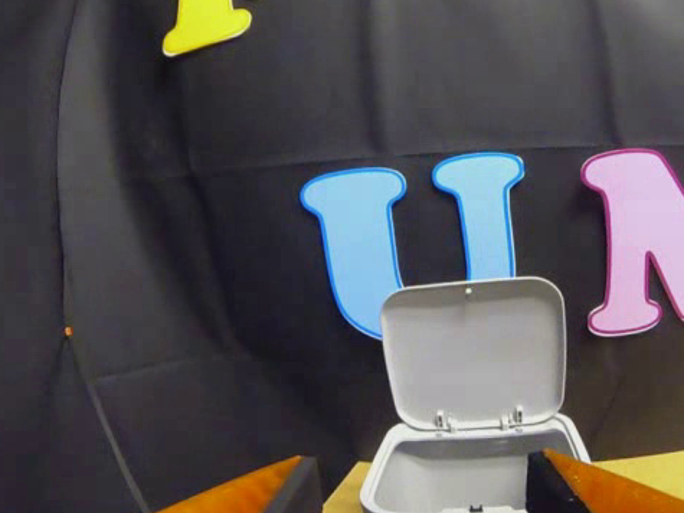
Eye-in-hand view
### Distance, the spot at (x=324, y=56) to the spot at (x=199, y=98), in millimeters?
About 239 millimeters, straight-line.

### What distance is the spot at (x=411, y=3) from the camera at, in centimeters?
The camera is 62.1 centimeters from the spot at (x=411, y=3).

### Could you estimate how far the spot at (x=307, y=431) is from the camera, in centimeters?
84.1 centimeters or so.

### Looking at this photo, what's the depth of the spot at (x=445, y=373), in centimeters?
About 49.3 centimeters from the camera.

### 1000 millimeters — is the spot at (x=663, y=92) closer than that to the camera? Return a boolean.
true

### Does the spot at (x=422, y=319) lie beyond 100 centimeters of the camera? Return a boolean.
false

